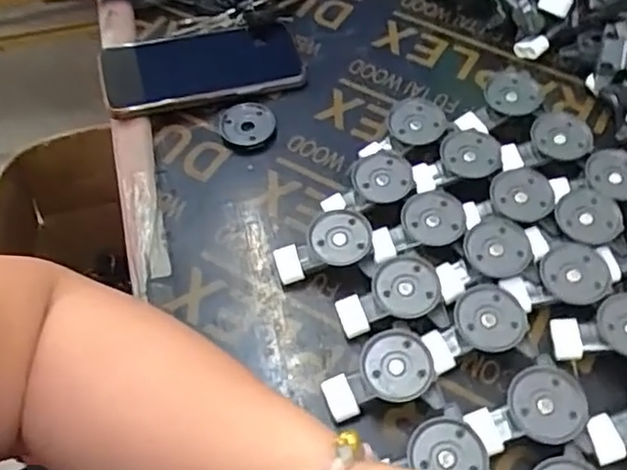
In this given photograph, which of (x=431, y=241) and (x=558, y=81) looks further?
(x=558, y=81)

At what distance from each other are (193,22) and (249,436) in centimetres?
39.6

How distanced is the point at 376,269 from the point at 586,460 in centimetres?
16.4

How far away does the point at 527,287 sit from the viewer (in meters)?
0.429

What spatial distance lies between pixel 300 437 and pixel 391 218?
192mm

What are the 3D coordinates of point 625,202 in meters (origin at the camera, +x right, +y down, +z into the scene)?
(0.215, -0.023, 0.450)

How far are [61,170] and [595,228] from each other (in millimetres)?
635

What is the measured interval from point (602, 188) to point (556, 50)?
152mm

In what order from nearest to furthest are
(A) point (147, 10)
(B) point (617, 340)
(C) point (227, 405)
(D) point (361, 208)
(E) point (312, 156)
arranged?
(C) point (227, 405)
(B) point (617, 340)
(D) point (361, 208)
(E) point (312, 156)
(A) point (147, 10)

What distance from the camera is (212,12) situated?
0.580 meters

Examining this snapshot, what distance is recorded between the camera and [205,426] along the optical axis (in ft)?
1.057

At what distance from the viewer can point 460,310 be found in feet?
1.355

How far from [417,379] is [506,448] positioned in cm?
6.4

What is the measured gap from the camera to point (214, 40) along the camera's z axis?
0.559m

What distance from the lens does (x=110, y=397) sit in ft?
1.121

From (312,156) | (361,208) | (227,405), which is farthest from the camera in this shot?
(312,156)

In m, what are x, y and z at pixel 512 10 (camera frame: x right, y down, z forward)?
(0.167, -0.188, 0.547)

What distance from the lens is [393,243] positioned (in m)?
0.454

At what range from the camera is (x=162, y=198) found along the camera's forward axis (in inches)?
19.47

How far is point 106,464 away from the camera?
1.130 ft

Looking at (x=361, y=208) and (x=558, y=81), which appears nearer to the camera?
(x=361, y=208)

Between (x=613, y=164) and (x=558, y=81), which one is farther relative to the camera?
(x=558, y=81)

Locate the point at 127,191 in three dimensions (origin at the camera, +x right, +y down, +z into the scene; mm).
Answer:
(-138, -32, 486)
